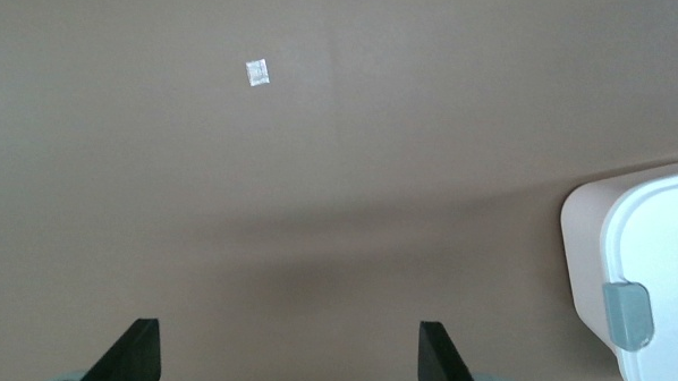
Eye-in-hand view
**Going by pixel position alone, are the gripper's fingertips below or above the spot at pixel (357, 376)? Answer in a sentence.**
In the picture, the gripper's fingertips are above the spot at pixel (357, 376).

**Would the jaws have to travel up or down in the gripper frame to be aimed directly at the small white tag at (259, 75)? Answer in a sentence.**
To aim directly at the small white tag at (259, 75), the end effector must shift, in its own frame, up.

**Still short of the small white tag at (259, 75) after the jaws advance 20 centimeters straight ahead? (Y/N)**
Y.

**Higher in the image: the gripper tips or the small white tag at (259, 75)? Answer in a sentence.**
In the image, the small white tag at (259, 75) appears higher than the gripper tips.

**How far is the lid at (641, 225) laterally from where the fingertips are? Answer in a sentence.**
Relative to the jaws, the side-to-side position of the lid at (641, 225) is 12 inches right.

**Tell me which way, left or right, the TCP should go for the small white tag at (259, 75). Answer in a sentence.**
The side of the gripper that the small white tag at (259, 75) is on is the left.

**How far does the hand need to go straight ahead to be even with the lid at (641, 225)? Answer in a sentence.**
The approach-axis offset between the TCP and the lid at (641, 225) is 9 inches.

